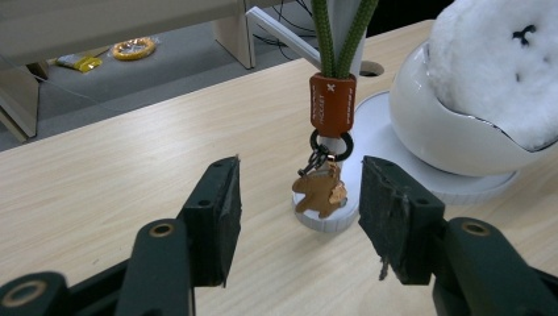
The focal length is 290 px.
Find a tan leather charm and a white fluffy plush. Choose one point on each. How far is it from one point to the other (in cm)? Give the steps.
Tan leather charm: at (332, 91), depth ≈ 15.7 cm
White fluffy plush: at (492, 70), depth ≈ 20.0 cm
Difference in the image plane ≈ 12.4 cm
Depth difference = 20.0 − 15.7 = 4.3 cm
Total distance = √(difference in the image plane² + depth difference²) = √(12.4² + 4.3²) = 13.1 cm
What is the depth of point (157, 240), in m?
0.065
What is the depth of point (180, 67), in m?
1.825
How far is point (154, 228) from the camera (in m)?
0.069
